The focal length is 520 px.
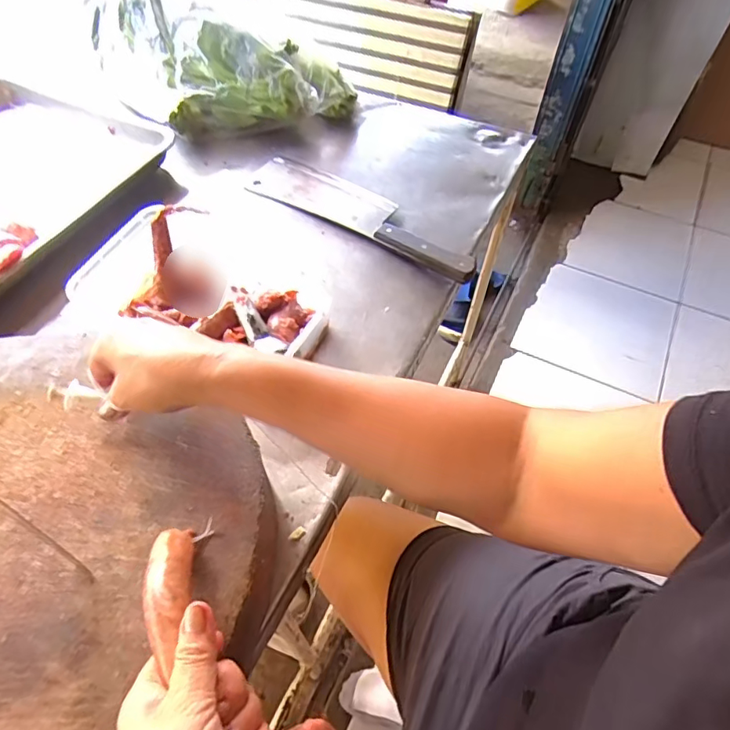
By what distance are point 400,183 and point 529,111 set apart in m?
1.512

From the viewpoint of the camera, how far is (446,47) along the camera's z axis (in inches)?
48.52

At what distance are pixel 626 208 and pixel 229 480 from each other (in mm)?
1696

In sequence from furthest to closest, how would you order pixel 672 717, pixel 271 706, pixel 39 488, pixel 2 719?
1. pixel 271 706
2. pixel 39 488
3. pixel 2 719
4. pixel 672 717

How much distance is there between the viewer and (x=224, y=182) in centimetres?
78.3

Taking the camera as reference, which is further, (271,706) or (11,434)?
(271,706)

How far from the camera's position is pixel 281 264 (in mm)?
636

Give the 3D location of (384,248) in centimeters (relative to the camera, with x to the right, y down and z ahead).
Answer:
(2.5, -14.7, 65.7)

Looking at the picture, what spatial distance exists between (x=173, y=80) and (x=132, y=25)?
117 mm

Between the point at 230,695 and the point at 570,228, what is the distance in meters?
1.716

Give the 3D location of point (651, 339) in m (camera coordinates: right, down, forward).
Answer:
(0.793, -0.071, 1.444)

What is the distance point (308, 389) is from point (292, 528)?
187mm

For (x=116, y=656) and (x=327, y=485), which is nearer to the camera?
(x=116, y=656)

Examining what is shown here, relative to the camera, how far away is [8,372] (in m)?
0.455

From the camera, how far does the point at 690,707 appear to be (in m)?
0.200

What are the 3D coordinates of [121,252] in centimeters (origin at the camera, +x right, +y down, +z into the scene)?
(-27.1, -12.6, 57.8)

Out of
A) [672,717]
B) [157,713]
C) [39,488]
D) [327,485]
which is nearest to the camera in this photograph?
[672,717]

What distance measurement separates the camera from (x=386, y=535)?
0.587 m

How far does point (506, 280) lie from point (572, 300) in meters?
0.194

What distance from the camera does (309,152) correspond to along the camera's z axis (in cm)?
85.5

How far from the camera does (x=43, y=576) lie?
36.0cm

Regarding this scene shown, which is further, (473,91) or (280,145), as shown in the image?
(473,91)

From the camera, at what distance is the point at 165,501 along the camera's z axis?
0.395 metres
